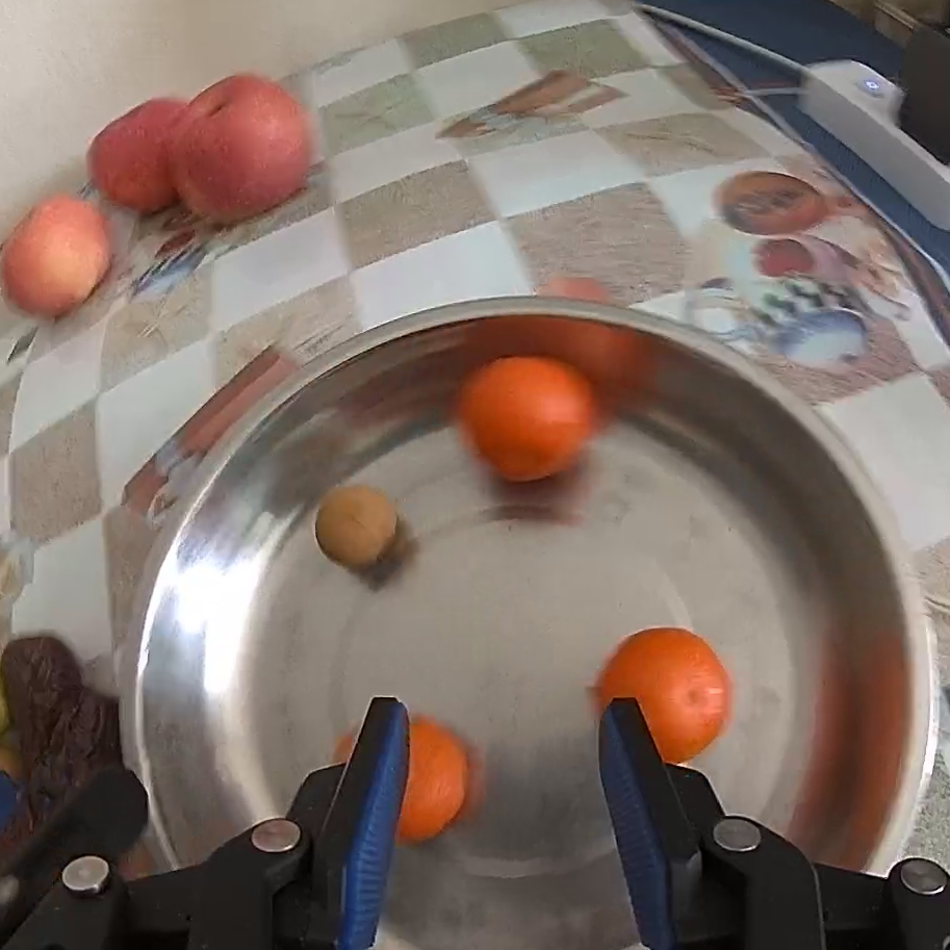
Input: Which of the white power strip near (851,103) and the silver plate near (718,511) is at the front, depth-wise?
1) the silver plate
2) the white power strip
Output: 1
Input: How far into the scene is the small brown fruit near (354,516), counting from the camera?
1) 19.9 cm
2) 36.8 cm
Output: 1
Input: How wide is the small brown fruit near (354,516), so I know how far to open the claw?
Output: 2.7 cm
